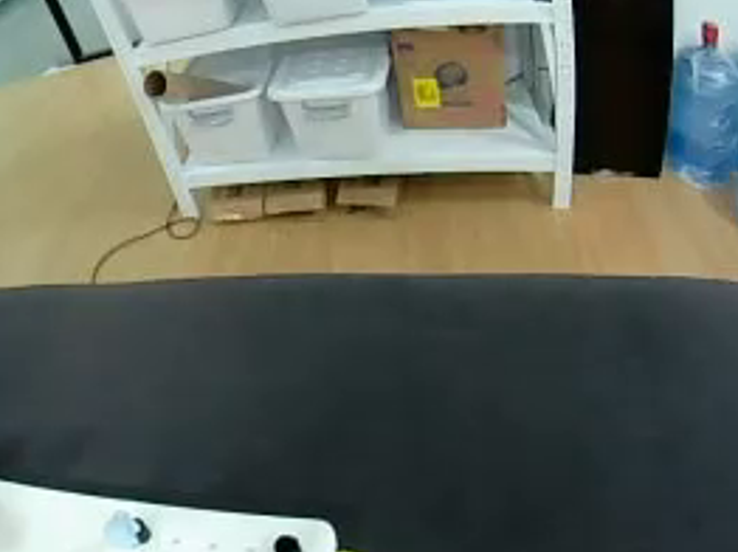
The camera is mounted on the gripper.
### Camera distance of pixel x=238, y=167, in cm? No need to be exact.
Around 169 cm.

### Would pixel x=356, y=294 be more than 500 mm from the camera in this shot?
Nope.

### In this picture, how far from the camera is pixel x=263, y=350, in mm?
367 mm or so.

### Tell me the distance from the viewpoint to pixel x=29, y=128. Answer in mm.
It's roughly 2639 mm from the lens.

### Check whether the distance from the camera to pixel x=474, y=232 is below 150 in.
Yep.

